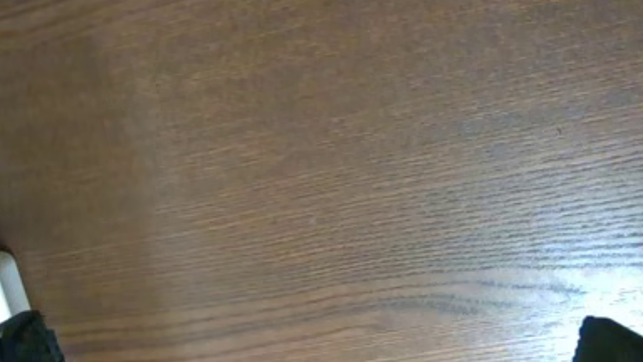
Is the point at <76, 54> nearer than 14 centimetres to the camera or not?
nope

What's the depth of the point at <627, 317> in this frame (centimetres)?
Around 26.2 centimetres.

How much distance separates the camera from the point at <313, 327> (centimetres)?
That's 27.3 centimetres.

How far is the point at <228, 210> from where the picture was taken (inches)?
Depth: 10.1 inches.

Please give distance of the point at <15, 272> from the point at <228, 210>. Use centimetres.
Around 11.2 centimetres.

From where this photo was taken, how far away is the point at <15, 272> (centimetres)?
Approximately 26.7 centimetres.

